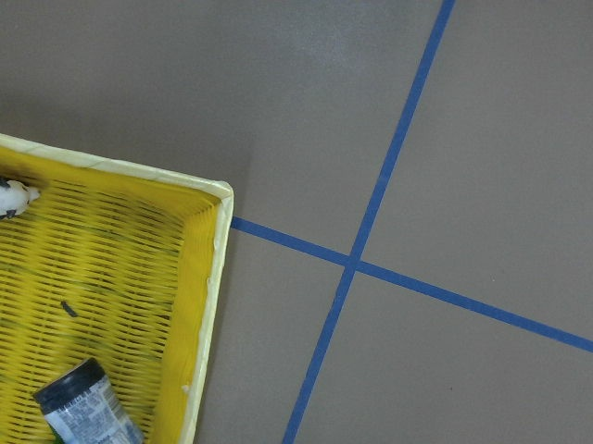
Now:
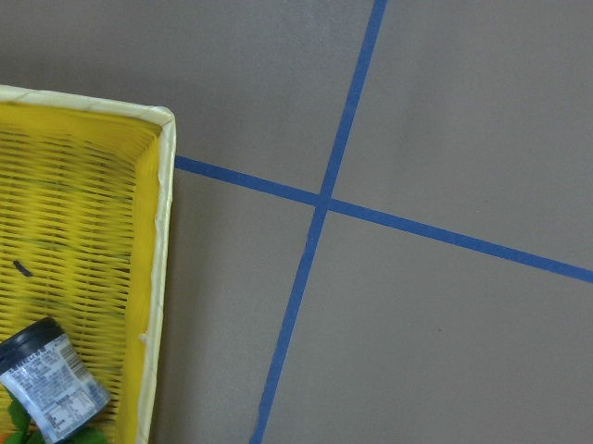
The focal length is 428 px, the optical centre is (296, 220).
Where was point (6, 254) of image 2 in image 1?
[55, 295]
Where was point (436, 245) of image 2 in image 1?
[454, 310]
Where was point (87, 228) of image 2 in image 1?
[133, 276]
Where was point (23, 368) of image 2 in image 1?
[70, 409]
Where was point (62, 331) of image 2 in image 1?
[103, 372]
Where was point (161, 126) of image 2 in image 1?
[221, 199]
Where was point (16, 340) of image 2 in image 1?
[64, 382]
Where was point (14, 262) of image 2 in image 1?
[61, 302]
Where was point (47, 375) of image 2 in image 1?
[91, 416]
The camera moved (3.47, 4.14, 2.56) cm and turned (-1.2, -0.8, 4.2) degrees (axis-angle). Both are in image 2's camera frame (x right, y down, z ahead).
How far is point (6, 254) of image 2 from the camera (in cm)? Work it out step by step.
Match in image 1: (55, 295)
Lens distortion: small
With the camera's turn undone = (55, 295) rotated by (1.2, 0.8, -4.2) degrees = (69, 302)
Disparity in x = 69 - 6 = 63 px
Pixels from centre = 69 - 296 = -227 px
Depth = (focal length * move right - pixels from centre * move ahead) / disparity = (428 * 3.47 - (-227) * 2.56) / 63 = (1485.16 - (-581.12)) / 63 = 2066.28 / 63 = 32.8 cm
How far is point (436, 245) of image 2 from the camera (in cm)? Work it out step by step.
Match in image 1: (454, 310)
Lens distortion: small
With the camera's turn undone = (454, 310) rotated by (1.2, 0.8, -4.2) degrees = (466, 289)
Disparity in y = 289 - 245 = 44 px
Pixels from centre = 289 - 220 = 69 px
Depth = (focal length * move down - pixels from centre * move ahead) / disparity = (428 * 4.14 - 69 * 2.56) / 44 = (1771.92 - 176.64) / 44 = 1595.28 / 44 = 36.3 cm
